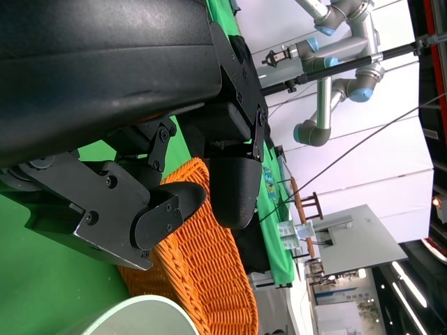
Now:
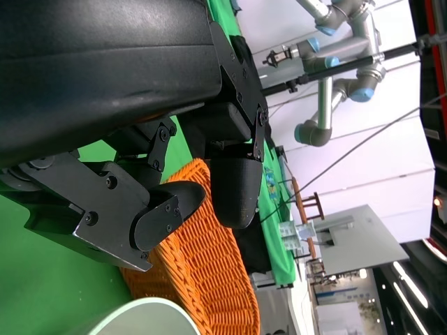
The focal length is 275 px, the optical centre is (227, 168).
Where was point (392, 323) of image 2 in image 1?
[391, 323]
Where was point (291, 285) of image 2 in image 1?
[290, 285]
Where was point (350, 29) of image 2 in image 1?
[349, 29]
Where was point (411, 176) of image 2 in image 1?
[410, 176]
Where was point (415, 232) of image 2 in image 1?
[414, 232]
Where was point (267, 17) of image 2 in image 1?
[267, 17]
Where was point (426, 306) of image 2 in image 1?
[425, 306]
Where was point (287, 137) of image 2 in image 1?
[286, 137]
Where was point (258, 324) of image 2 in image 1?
[257, 323]
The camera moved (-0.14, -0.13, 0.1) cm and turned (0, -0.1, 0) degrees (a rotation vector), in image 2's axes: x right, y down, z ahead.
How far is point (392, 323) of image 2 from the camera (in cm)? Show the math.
Same point in image 1: (391, 323)
Lens distortion: small
With the camera's turn undone = (391, 323) rotated by (0, 0.1, 0) degrees = (392, 323)
Parallax in x = 392 - 392 = 0 px, too small to triangulate
Estimated depth ≈ 458.1 cm
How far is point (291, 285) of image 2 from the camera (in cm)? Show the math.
Same point in image 1: (290, 285)
Lens distortion: small
With the camera's turn undone = (290, 285) rotated by (0, 0.1, 0) degrees = (291, 285)
Parallax in x = 291 - 291 = 0 px, too small to triangulate
Estimated depth ≈ 97.5 cm
